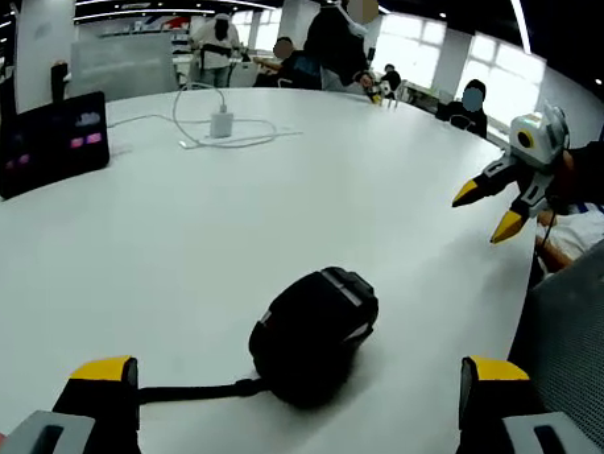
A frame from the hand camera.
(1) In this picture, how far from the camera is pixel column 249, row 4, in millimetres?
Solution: approx. 4925 millimetres
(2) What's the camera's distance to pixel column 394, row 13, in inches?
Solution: approx. 184.3 inches
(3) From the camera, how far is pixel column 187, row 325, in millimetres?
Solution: approx. 207 millimetres
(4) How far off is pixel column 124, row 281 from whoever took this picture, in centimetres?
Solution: approx. 22.5 centimetres
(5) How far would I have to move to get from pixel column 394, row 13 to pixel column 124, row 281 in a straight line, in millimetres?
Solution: approx. 6959 millimetres
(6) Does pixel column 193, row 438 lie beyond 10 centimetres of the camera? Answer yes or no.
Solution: yes
